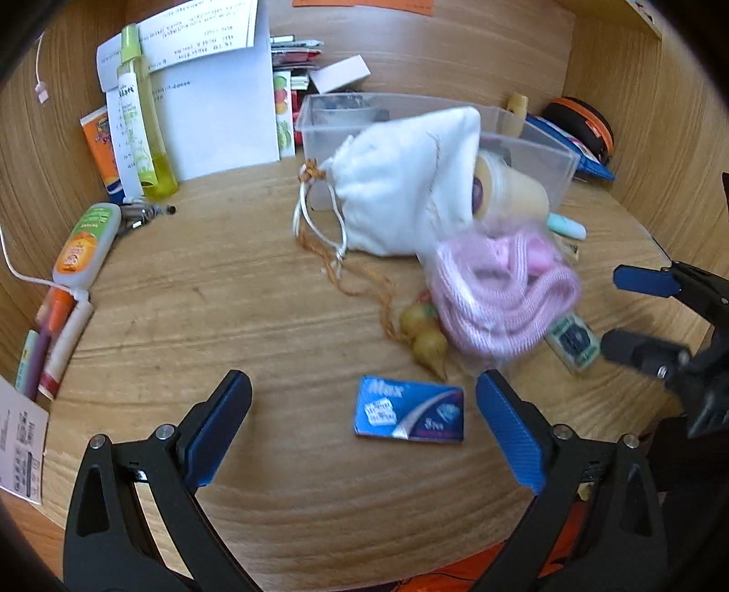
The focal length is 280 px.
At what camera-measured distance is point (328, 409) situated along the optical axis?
0.117 meters

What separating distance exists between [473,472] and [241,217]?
9.26 inches

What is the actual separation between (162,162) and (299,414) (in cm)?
29.1

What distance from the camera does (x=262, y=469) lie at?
9.7cm

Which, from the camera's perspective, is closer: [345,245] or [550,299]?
[550,299]

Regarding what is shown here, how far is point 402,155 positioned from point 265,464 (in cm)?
16.9

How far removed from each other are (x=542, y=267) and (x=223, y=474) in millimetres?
204

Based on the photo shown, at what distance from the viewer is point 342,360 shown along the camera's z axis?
0.134m

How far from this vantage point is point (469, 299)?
4.67 inches

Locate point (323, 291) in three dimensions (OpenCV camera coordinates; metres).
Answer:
(-0.024, -0.003, 0.163)

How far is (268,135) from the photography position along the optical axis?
262mm

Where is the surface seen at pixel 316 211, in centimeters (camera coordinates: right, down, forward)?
(-3.9, -6.8, 21.6)

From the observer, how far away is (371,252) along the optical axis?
0.578 feet

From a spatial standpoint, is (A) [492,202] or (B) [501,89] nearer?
(A) [492,202]

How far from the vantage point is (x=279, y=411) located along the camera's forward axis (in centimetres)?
11.5

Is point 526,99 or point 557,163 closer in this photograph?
point 557,163

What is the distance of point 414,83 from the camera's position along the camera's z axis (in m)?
0.344

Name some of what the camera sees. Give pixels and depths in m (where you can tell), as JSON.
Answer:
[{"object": "tape roll", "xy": [510, 194], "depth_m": 0.156}, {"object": "blue card packet", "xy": [409, 415], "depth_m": 0.110}, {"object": "white drawstring pouch", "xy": [406, 182], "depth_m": 0.148}, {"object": "bagged pink cord", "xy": [501, 292]}, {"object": "yellow spray bottle", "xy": [141, 114]}, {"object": "clear bin", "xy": [565, 160]}]
